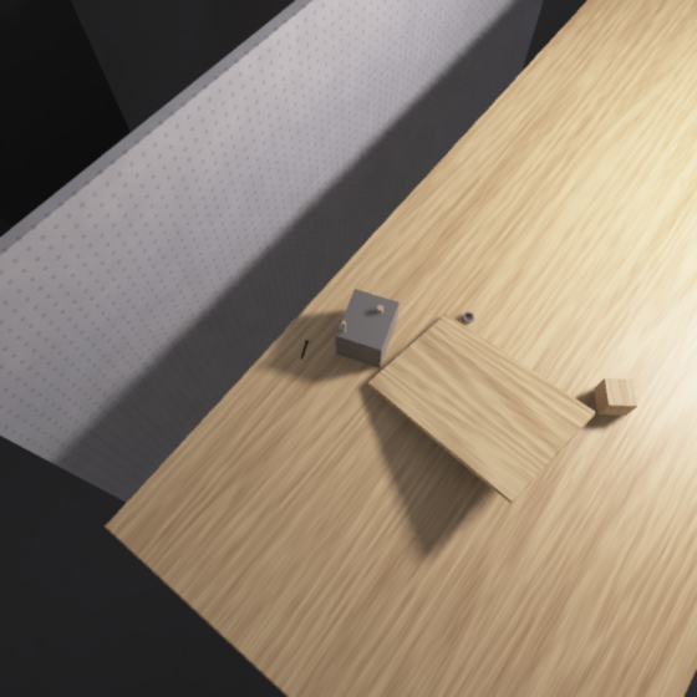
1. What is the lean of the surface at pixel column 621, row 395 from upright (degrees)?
90
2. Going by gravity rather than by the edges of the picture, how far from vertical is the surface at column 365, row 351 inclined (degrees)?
1
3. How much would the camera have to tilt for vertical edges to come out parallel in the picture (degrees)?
65
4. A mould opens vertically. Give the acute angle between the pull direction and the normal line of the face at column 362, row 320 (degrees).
0
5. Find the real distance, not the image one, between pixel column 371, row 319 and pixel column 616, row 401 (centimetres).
34.1
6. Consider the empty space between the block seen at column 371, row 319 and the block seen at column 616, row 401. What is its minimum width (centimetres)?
29.1
